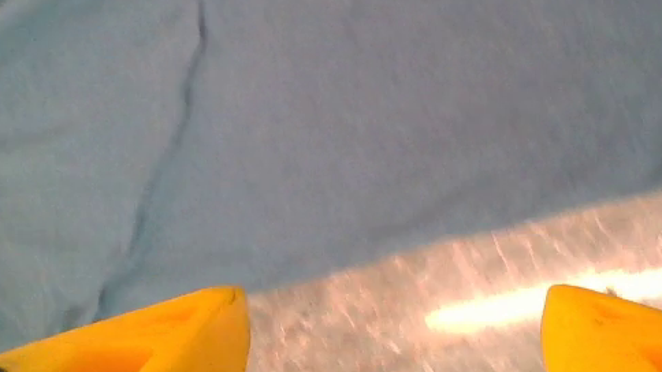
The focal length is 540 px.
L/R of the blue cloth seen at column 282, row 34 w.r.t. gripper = Left.
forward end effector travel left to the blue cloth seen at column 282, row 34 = 14.8 centimetres.
